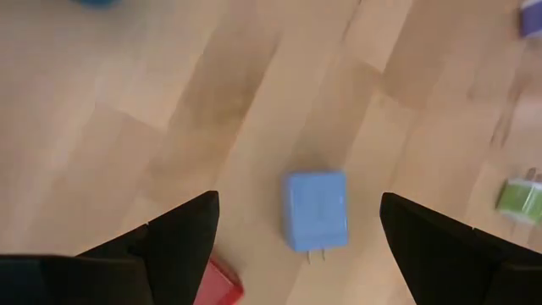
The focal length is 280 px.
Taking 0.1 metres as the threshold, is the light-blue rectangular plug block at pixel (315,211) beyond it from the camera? Yes
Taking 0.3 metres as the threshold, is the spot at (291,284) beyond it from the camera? No
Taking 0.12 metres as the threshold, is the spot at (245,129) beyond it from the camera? Yes
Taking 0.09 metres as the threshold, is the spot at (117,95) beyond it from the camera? Yes
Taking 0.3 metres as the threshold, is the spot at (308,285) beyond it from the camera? No
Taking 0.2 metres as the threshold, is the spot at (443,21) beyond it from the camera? Yes
